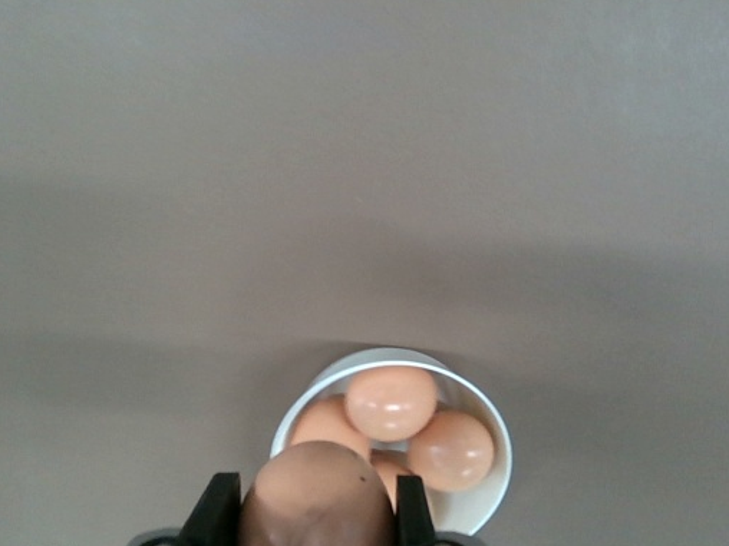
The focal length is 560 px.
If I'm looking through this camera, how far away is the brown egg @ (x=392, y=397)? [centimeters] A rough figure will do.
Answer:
26 cm.
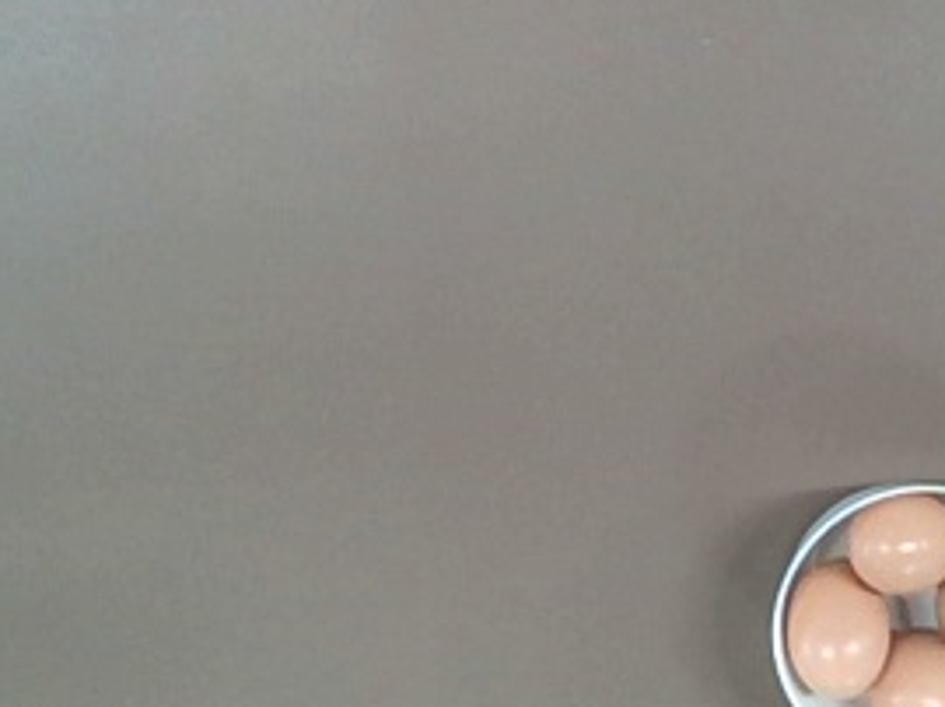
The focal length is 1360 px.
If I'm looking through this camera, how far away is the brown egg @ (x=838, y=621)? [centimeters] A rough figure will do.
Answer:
53 cm.
